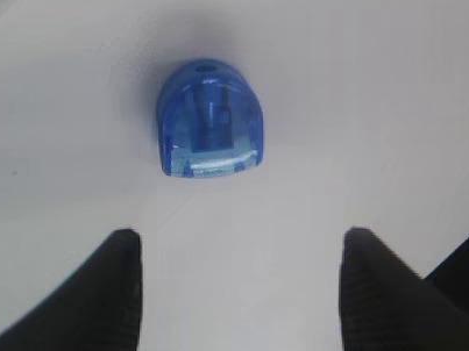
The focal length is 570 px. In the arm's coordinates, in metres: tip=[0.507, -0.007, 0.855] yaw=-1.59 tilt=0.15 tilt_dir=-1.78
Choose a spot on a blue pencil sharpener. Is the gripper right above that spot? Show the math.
Blue pencil sharpener: at (210, 113)
Spot straight below the gripper: (208, 127)
Offset right in the image: about 0.001 m
Offset up in the image: about 0.005 m
Image right, in the arm's axes = (cos(yaw), sin(yaw)) = (cos(-1.59), sin(-1.59)) = (-0.019, -1.000)
Image up, in the arm's axes = (-sin(yaw), cos(yaw)) = (1.000, -0.019)
Move = offset right * image right + offset up * image up = 0.001 * (-0.019, -1.000) + 0.005 * (1.000, -0.019) = (0.005, -0.001) m
Target = tip + move = (0.507, -0.007) + (0.005, -0.001) = (0.512, -0.008) m
Distance to move = sqrt(0.005^2 + (-0.001)^2) = 0.005 m
Lined up (within 0.02 m)? 0.005 < 0.02, so yes
